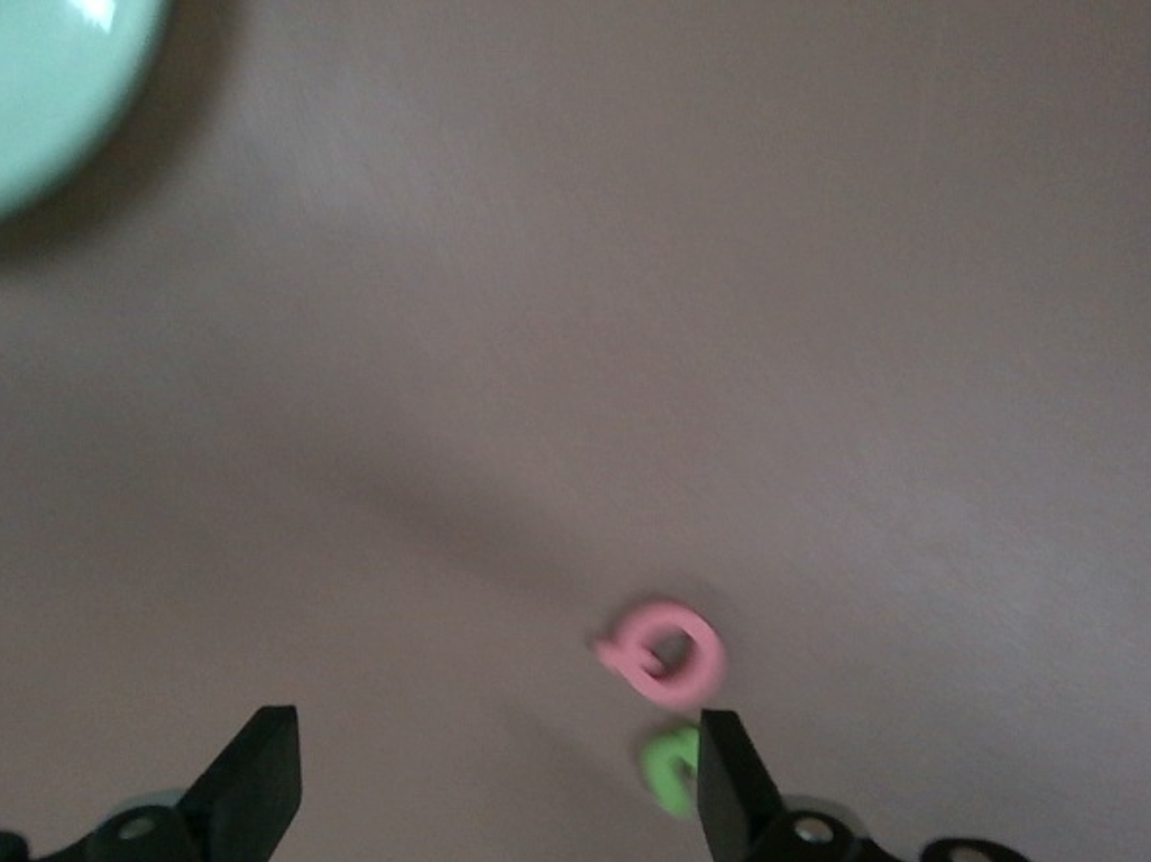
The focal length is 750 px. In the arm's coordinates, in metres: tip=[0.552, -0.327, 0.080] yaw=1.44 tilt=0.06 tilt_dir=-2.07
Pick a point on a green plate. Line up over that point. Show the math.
Green plate: at (28, 82)
Going straight down, the gripper lands at: (528, 641)
Error right in the image ~ -0.156 m
Error up in the image ~ 0.185 m
Image right, in the arm's axes = (cos(yaw), sin(yaw)) = (cos(1.44), sin(1.44)) = (0.130, 0.991)
Image up, in the arm's axes = (-sin(yaw), cos(yaw)) = (-0.991, 0.130)
Move = error right * image right + error up * image up = -0.156 * (0.130, 0.991) + 0.185 * (-0.991, 0.130) = (-0.204, -0.131) m
New position = tip + move = (0.552, -0.327) + (-0.204, -0.131) = (0.348, -0.458) m
Distance to move = sqrt((-0.204)**2 + (-0.131)**2) = 0.242 m
Lined up before the move (within 0.02 m)? 0.242 >= 0.02, so no
